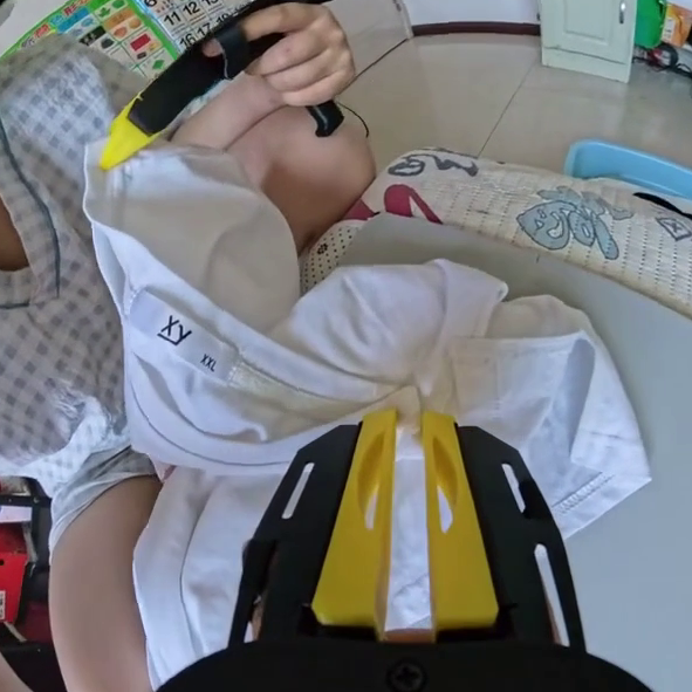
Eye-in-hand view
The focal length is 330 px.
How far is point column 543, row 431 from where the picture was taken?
35.1 cm.

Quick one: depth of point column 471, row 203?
It's 59.4 cm away.

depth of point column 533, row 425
I'd say 35.4 cm.

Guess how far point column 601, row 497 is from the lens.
Roughly 28.8 cm.

